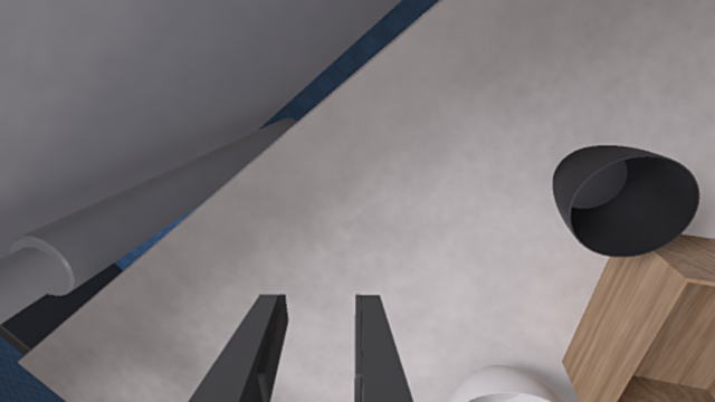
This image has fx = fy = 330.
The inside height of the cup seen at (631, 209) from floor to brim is 6.2cm.
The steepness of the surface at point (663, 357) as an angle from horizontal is 0 degrees.
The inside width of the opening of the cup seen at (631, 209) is 7.3cm.
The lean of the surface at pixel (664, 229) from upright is 2 degrees.
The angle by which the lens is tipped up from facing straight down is 25 degrees.
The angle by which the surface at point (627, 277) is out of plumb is 0 degrees.
